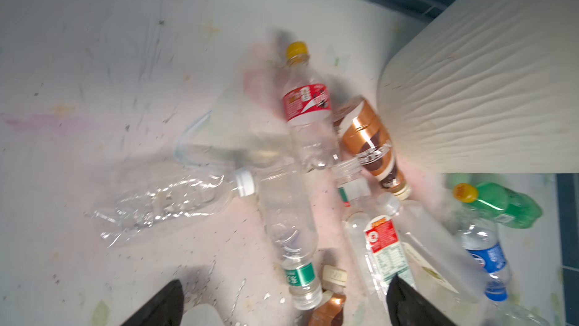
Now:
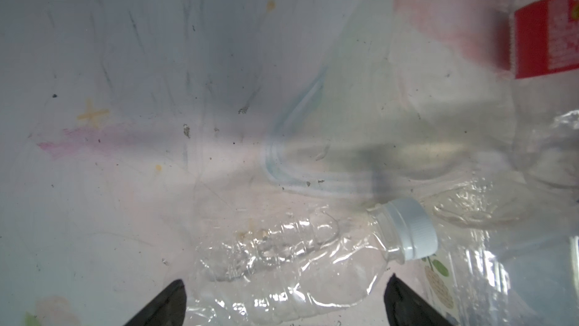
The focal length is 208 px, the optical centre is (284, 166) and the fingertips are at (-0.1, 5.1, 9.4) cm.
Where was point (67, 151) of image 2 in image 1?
[30, 127]
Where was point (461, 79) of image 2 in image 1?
[273, 124]
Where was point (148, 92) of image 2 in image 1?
[106, 103]
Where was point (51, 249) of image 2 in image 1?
out of view
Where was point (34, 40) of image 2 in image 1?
[35, 62]
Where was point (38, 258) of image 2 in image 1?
out of view
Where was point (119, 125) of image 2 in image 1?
[79, 117]
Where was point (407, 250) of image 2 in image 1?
[240, 189]
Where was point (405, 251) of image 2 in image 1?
[239, 190]
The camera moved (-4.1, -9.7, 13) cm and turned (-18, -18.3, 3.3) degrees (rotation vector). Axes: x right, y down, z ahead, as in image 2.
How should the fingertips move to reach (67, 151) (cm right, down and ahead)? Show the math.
In image 1: (30, 127)
Lens distortion: small
Corrected for the turn = (30, 127) rotated by (18, 18.3, -3.3) degrees = (136, 85)
Disparity in x = 136 - 67 = 69 px
Pixels from centre = 136 - 284 = -148 px
Depth = (focal length · move right - pixels from centre · move ahead) / disparity = (208 · (-4.1) - (-148) · 13) / 69 = (-852.8 - (-1924)) / 69 = 1071.2 / 69 = 15.5 cm
Right of the camera = (x - centre x) · depth / focal length = (67 - 284) · 15.5 / 208 = -16.2 cm
Down from the camera = (y - centre y) · depth / focal length = (151 - 166) · 15.5 / 208 = -1.1 cm
Offset = (right, down, depth) - fingertips = (-16.2, -1.1, 15.5) - (-0.1, 5.1, 9.4) = (-16.1, -6.2, 6.1) cm
Is that point where the fingertips would close? no
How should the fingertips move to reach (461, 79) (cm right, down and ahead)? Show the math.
In image 1: (273, 124)
Lens distortion: small
Corrected for the turn = (273, 124) rotated by (18, 18.3, -3.3) degrees = (339, 44)
Disparity in x = 339 - 461 = -122 px
Pixels from centre = 339 - 284 = 55 px
Depth = (focal length · move right - pixels from centre · move ahead) / disparity = (208 · (-4.1) - 55 · 13) / (-122) = (-852.8 - 715) / (-122) = -1567.8 / (-122) = 12.9 cm
Right of the camera ≈ 11.0 cm
Down from the camera ≈ -5.1 cm
Offset = (right, down, depth) - fingertips = (11.0, -5.1, 12.9) - (-0.1, 5.1, 9.4) = (11.1, -10.2, 3.5) cm
Is that point where the fingertips would close? no
